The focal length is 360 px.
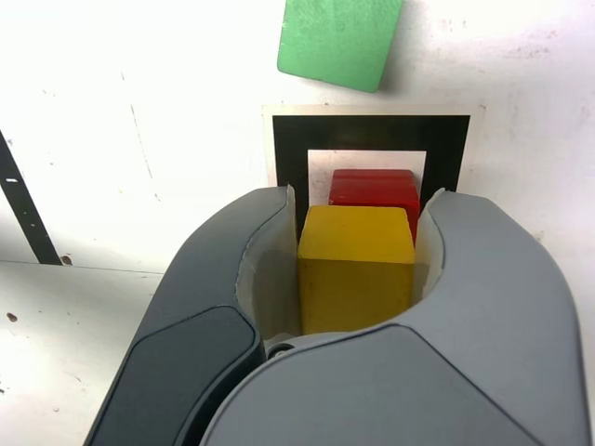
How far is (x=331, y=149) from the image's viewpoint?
193mm

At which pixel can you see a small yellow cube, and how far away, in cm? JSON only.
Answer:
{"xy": [355, 264], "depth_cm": 11.9}

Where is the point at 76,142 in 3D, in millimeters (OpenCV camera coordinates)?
(-130, -48, 215)

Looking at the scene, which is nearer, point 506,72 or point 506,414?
point 506,414

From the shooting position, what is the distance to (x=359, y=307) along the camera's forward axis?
0.126 meters

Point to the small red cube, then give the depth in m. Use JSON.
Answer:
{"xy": [374, 189], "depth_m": 0.171}

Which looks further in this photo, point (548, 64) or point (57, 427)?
point (57, 427)

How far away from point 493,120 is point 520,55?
2.9 cm

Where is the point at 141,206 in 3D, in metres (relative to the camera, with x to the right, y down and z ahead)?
(-0.098, -0.011, 0.231)

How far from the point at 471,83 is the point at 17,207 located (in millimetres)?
291

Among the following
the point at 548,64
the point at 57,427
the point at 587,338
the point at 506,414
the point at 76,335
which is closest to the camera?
the point at 506,414

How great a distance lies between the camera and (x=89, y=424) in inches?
15.21

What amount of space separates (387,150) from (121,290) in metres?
0.217

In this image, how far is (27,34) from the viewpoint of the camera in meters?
0.188

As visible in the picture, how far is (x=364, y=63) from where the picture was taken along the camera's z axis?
13.3 centimetres

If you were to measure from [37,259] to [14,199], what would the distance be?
5.1cm

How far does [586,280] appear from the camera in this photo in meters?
0.206

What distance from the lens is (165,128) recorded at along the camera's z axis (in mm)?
202

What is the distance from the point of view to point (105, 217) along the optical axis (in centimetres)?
24.0
